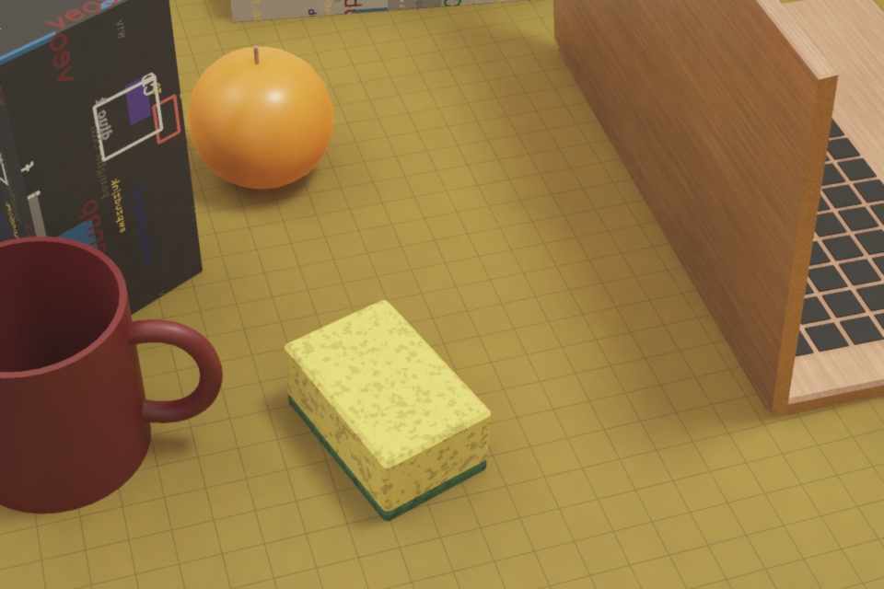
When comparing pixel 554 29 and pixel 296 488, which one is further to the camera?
pixel 554 29

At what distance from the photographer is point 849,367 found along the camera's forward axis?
676mm

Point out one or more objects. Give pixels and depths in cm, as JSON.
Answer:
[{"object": "sponge", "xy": [387, 409], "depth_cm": 61.2}]

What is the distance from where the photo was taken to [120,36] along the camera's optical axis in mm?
603

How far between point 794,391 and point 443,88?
29.9cm

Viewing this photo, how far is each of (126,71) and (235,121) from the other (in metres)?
0.115

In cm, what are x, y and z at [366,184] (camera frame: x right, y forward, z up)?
(-4.2, 78.2, 6.1)

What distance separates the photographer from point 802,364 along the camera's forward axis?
67.6 centimetres

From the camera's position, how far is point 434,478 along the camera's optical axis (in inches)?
24.30

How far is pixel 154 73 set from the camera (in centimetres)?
62.9

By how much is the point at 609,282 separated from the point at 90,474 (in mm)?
281

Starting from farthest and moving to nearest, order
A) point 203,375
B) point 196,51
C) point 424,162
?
point 196,51, point 424,162, point 203,375

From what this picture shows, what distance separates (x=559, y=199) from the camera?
30.60 inches

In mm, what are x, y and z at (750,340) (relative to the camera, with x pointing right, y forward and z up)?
(145, 665, -21)

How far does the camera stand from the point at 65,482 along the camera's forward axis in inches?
23.78

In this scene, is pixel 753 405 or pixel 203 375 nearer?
pixel 203 375

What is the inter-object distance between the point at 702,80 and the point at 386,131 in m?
0.231

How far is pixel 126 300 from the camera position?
0.588 meters
